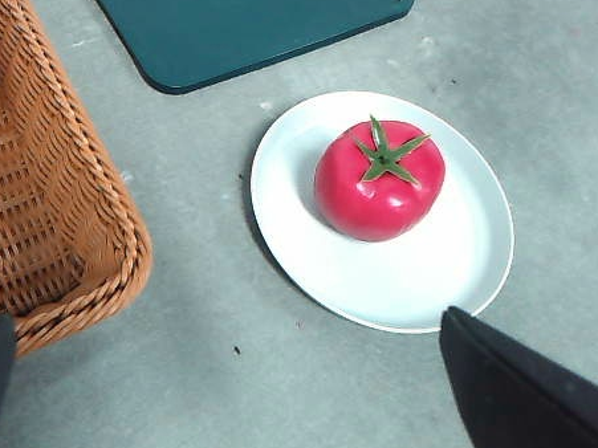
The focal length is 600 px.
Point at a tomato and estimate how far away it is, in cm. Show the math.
Location: (377, 187)
Edge pixels: (333, 225), (424, 134)
Size in pixels = sqrt((424 - 333)**2 + (225 - 134)**2) = 129 px
Actual size ~ 8.1 cm
Depth = focal length * actual size / size in pixels = 600 * 8.1 / 129 = 37.7 cm
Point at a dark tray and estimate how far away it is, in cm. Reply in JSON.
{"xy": [210, 1], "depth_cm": 50.6}
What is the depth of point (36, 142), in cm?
38.0
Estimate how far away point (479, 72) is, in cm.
52.8
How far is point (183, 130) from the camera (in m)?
0.44
